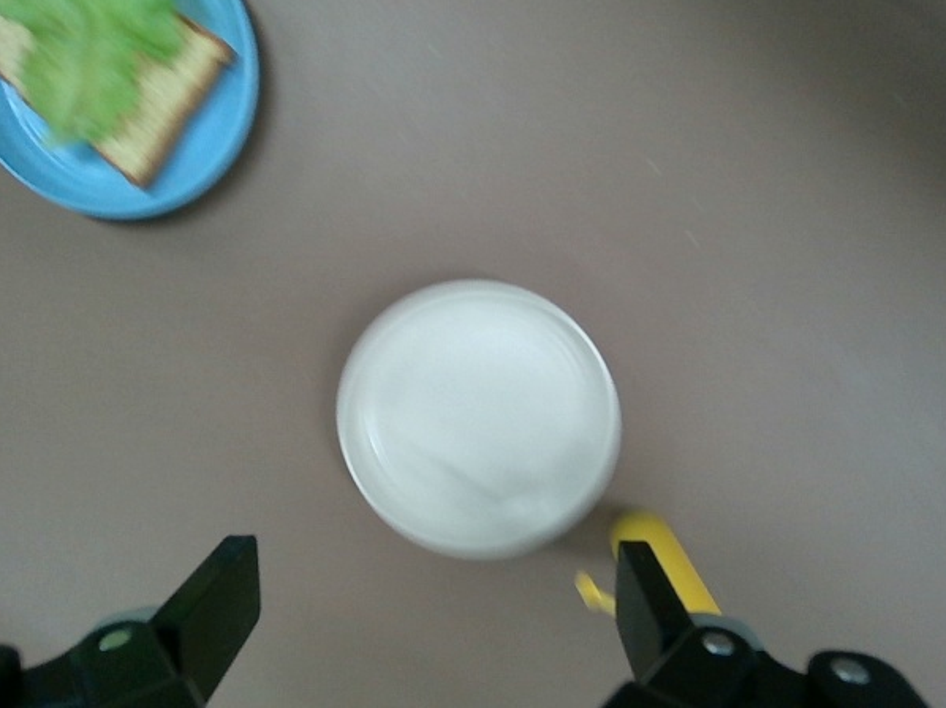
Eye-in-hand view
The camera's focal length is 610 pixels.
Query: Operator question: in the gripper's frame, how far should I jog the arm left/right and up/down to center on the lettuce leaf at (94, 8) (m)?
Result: It's 0.228m left and 0.234m up.
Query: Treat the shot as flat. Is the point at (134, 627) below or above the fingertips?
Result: The point at (134, 627) appears below the fingertips in the shot.
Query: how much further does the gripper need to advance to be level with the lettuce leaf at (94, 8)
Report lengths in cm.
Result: It's 24.2cm.
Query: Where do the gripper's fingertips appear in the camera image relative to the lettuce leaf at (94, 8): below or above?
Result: The gripper's fingertips appear below the lettuce leaf at (94, 8) in the camera image.
